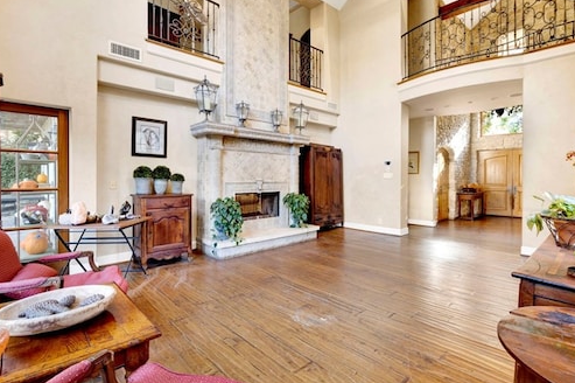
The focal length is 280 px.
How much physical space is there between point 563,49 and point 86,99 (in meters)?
6.70

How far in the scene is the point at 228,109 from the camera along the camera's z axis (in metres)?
5.14

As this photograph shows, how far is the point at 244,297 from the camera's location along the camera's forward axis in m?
3.07

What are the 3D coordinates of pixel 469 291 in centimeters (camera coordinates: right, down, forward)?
(205, 111, 304)

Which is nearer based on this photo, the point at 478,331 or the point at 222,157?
the point at 478,331

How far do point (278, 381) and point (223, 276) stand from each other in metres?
2.11

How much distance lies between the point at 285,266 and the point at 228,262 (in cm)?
92

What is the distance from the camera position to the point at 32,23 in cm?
355

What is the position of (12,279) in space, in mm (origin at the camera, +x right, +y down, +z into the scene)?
(-1895, 609, 2146)

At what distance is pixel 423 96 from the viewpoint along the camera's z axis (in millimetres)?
5497

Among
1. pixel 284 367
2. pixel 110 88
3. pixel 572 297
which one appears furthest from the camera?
pixel 110 88

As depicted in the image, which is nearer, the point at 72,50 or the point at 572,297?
the point at 572,297

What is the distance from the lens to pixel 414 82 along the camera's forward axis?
5571mm

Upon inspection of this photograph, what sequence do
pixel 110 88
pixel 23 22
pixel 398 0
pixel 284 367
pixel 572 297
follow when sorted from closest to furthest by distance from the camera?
pixel 572 297 < pixel 284 367 < pixel 23 22 < pixel 110 88 < pixel 398 0

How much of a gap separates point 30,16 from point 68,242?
8.92 feet

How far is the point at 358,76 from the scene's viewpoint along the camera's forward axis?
22.5 feet

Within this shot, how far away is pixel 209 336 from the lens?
2.32m

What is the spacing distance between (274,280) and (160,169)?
2.41m

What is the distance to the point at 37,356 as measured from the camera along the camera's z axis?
1126 millimetres

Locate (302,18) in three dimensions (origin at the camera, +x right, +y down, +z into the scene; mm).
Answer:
(499, -5198, 8406)

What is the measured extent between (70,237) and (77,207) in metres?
0.96

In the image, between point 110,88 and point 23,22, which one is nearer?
point 23,22

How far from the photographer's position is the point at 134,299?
3109 mm
